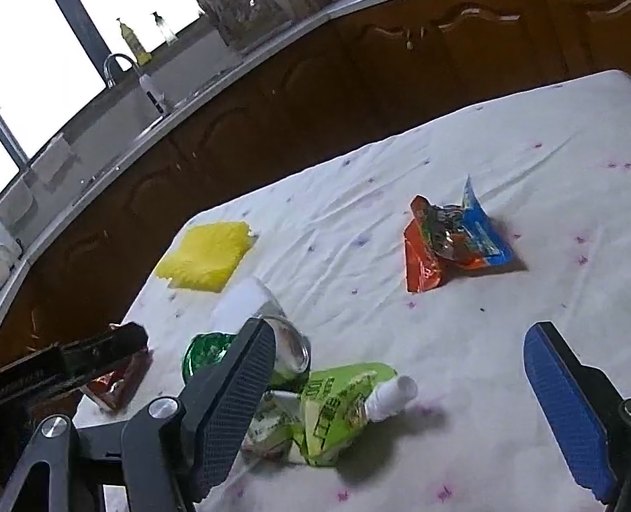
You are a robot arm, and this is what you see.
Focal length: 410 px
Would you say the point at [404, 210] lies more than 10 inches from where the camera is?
yes
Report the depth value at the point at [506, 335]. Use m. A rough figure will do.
Close to 0.21 meters.
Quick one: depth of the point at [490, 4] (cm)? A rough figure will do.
About 72 centimeters from the camera.
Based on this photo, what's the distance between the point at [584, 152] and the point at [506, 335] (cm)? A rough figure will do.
About 17 centimeters apart.
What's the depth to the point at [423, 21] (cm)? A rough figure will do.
It's 95 centimeters away.
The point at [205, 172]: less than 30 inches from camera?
no
